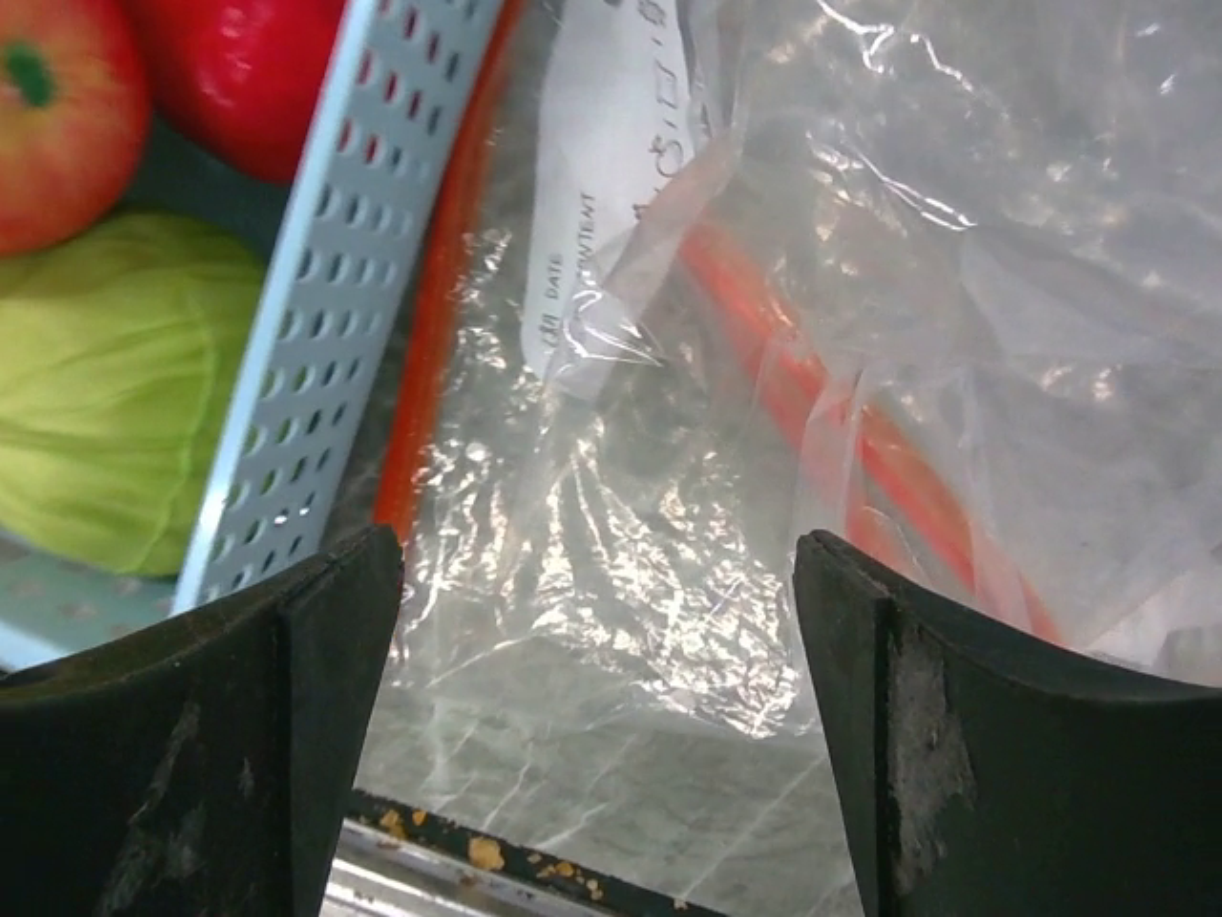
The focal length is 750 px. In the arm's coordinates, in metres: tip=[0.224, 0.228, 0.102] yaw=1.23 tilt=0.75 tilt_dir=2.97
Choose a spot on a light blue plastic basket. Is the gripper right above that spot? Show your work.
Light blue plastic basket: at (340, 234)
Where the gripper would land: (659, 466)
Offset right in the image ≈ -0.068 m
Offset up in the image ≈ 0.063 m
Image right, in the arm's axes = (cos(yaw), sin(yaw)) = (cos(1.23), sin(1.23)) = (0.334, 0.942)
Image up, in the arm's axes = (-sin(yaw), cos(yaw)) = (-0.942, 0.334)
Move = offset right × image right + offset up × image up = -0.068 × (0.334, 0.942) + 0.063 × (-0.942, 0.334) = (-0.082, -0.043) m
Target = tip + move = (0.224, 0.228) + (-0.082, -0.043) = (0.142, 0.185) m
Length of the move = √((-0.082)² + (-0.043)²) = 0.093 m
Lined up (within 0.02 m)? 0.093 ≥ 0.02, so no
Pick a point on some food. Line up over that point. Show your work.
Food: at (125, 319)
Where the gripper would land: (659, 466)
Offset right in the image ≈ -0.114 m
Offset up in the image ≈ 0.043 m
Image right, in the arm's axes = (cos(yaw), sin(yaw)) = (cos(1.23), sin(1.23)) = (0.334, 0.942)
Image up, in the arm's axes = (-sin(yaw), cos(yaw)) = (-0.942, 0.334)
Move = offset right × image right + offset up × image up = -0.114 × (0.334, 0.942) + 0.043 × (-0.942, 0.334) = (-0.079, -0.093) m
Target = tip + move = (0.224, 0.228) + (-0.079, -0.093) = (0.145, 0.135) m
Length of the move = √((-0.079)² + (-0.093)²) = 0.122 m
Lined up before the move (within 0.02 m)? 0.122 ≥ 0.02, so no
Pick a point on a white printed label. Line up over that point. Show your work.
White printed label: at (617, 94)
Where the gripper would land: (659, 466)
Offset right in the image ≈ -0.012 m
Offset up in the image ≈ 0.109 m
Image right, in the arm's axes = (cos(yaw), sin(yaw)) = (cos(1.23), sin(1.23)) = (0.334, 0.942)
Image up, in the arm's axes = (-sin(yaw), cos(yaw)) = (-0.942, 0.334)
Move = offset right × image right + offset up × image up = -0.012 × (0.334, 0.942) + 0.109 × (-0.942, 0.334) = (-0.107, 0.025) m
Target = tip + move = (0.224, 0.228) + (-0.107, 0.025) = (0.117, 0.253) m
Length of the move = √((-0.107)² + 0.025²) = 0.110 m
Lined up before the move (within 0.02 m)? 0.110 ≥ 0.02, so no
